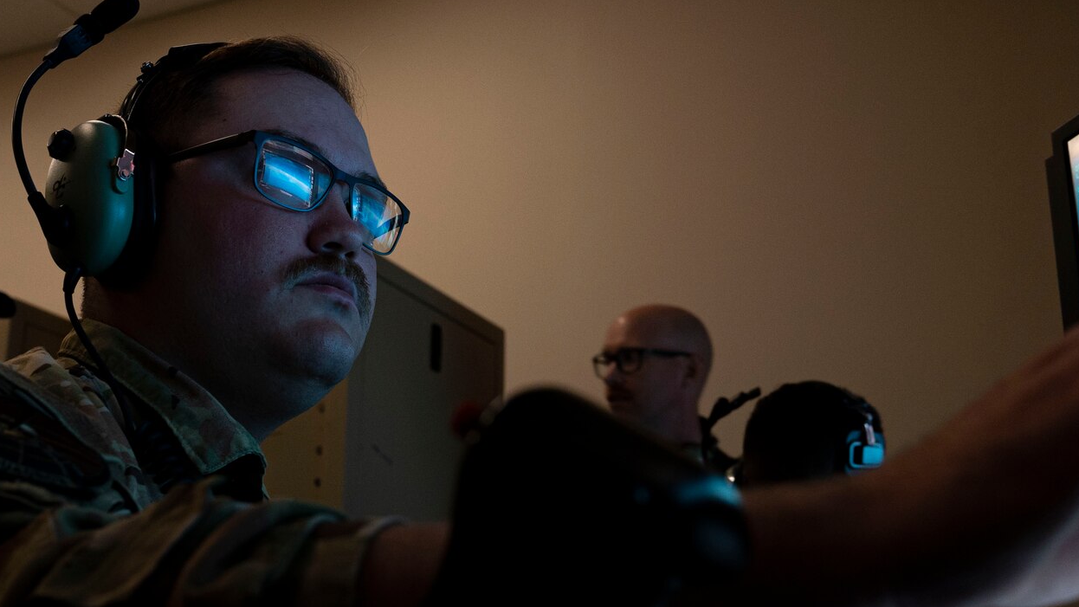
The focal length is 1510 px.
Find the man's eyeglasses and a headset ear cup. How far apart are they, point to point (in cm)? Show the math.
Man's eyeglasses: pixel (313, 184), depth ≈ 93.8 cm
Headset ear cup: pixel (89, 196), depth ≈ 85.2 cm
Offset in the image plane ≈ 10.8 cm
Depth offset = 93.8 - 85.2 = 8.6 cm
Straight-line distance = √(offset in the image plane² + depth offset²) = √(10.8² + 8.6²) = 13.8 cm
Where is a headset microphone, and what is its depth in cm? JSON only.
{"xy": [84, 180], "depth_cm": 85.5}
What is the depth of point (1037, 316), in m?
1.714
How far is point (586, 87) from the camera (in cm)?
205.8
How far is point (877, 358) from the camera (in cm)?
179.5
